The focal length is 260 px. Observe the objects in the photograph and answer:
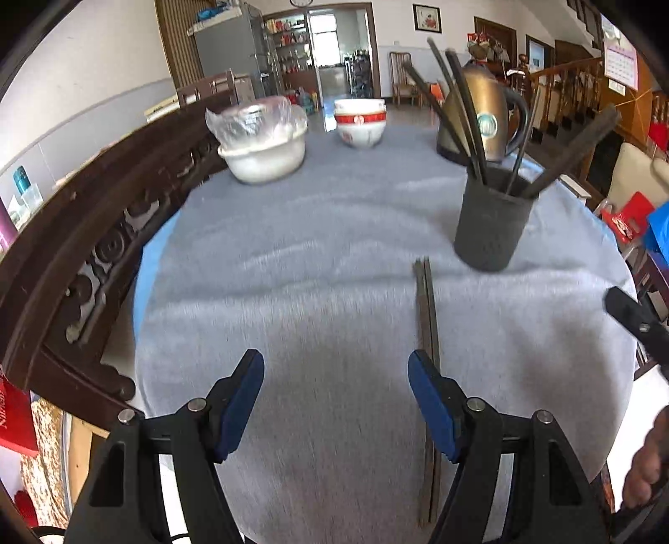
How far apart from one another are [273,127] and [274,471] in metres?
0.468

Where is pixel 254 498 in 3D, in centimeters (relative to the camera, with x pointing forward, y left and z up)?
(13.4, 5.8, -15.4)

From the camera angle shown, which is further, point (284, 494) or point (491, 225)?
point (491, 225)

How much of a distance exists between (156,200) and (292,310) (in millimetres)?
408

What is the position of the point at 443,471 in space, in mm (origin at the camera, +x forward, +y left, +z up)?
(137, -78, -132)

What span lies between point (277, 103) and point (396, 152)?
0.264 meters

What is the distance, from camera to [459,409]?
0.069 m

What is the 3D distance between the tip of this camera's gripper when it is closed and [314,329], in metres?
0.102

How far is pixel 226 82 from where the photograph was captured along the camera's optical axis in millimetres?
1052

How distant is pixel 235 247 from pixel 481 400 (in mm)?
329

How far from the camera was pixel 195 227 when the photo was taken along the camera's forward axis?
377 mm

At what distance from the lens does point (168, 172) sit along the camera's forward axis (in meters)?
0.430

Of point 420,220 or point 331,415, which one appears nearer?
point 331,415

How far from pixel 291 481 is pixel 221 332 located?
0.158 meters

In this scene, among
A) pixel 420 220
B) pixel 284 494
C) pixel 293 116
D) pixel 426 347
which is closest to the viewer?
pixel 284 494

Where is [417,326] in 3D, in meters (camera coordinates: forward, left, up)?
(0.221, -0.075, -0.035)

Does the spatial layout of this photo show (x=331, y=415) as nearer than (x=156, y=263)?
Yes

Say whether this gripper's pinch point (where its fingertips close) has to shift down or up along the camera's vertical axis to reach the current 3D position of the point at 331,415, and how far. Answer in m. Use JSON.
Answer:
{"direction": "down", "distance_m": 0.062}

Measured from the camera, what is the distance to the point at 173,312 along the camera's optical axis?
26.3 cm

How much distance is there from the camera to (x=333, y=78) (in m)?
3.402

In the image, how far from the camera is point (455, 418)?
6.5 centimetres

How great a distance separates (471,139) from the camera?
0.547ft

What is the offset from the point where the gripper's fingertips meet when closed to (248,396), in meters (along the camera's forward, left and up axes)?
(-0.044, 0.032, -0.006)

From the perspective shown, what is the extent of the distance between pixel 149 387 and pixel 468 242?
0.368 meters

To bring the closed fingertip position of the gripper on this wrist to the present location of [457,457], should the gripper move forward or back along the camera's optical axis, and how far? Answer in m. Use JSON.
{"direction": "back", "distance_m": 0.074}

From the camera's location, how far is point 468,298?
0.761 ft

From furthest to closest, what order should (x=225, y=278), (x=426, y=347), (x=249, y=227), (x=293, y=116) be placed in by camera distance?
(x=293, y=116), (x=249, y=227), (x=225, y=278), (x=426, y=347)
